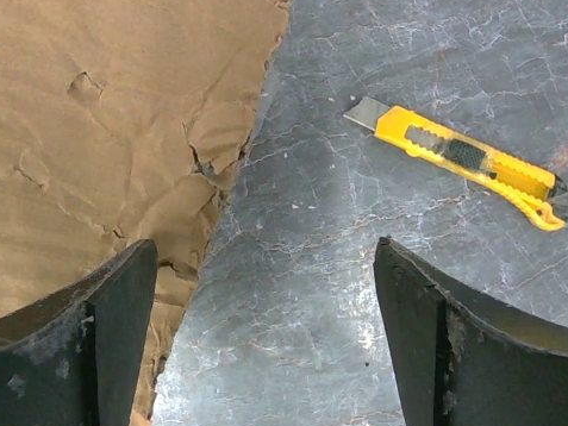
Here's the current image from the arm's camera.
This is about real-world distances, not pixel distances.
Could you work out the distance between the spot at pixel 232,262 and the spot at pixel 512,271?
Answer: roughly 176mm
Could you work out the distance between the spot at pixel 52,329 and the spot at pixel 454,200?
Answer: roughly 260mm
Could you work out the distance between the spot at pixel 199,18 and the spot at pixel 282,189?
Answer: roughly 157mm
Which sits in front relative to the camera, the spot at pixel 199,18 or the spot at pixel 454,200?
Answer: the spot at pixel 199,18
Need depth of the spot at pixel 168,144 from the camera.
Answer: roughly 150mm
How far off is the spot at pixel 232,262 from whoever took this picture?
Answer: roughly 299mm
Which one is deeper in the image, the spot at pixel 512,271 or the spot at pixel 52,329?
Answer: the spot at pixel 512,271
